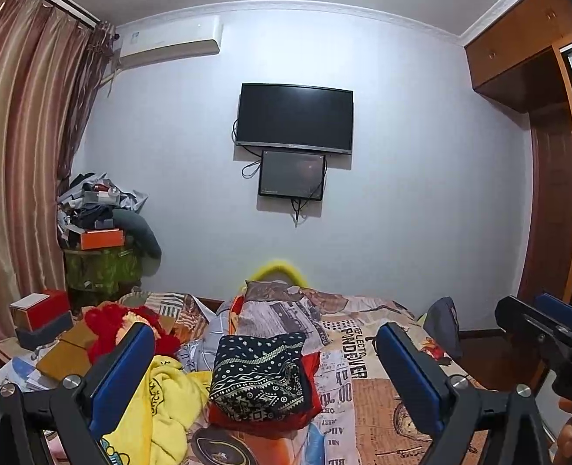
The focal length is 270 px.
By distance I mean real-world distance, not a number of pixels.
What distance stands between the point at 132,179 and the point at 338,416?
1919 mm

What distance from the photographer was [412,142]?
1603 millimetres

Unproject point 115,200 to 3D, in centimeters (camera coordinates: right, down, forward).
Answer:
(-110.0, -22.7, 148.2)

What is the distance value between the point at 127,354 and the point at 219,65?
199.0 cm

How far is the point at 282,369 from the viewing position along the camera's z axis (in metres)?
0.511

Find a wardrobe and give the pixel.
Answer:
[548,143]

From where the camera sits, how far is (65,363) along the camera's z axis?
0.467m

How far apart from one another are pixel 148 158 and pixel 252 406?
1.783 m

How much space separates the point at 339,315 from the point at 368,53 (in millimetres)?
1738

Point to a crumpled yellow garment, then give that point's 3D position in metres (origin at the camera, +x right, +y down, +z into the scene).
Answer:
(167, 404), at (-0.225, 0.333, 0.402)

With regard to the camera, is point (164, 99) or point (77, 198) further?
point (164, 99)

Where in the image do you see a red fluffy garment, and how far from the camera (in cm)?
(113, 326), 57.8 cm

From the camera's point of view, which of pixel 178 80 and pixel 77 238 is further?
pixel 178 80

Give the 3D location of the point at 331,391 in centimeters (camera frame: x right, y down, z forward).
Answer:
(11.5, 37.0, 54.4)

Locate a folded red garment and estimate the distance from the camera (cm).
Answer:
(265,426), 42.5 cm

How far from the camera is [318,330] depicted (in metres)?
0.837

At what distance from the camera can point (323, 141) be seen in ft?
5.128

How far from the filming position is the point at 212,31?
1.424 m

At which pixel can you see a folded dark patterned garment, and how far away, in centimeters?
[261,376], 45.6 centimeters

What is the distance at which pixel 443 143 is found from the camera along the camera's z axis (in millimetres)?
1591

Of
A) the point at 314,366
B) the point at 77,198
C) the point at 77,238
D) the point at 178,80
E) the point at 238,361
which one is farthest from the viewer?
the point at 178,80

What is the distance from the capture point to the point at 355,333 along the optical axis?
81.5 cm
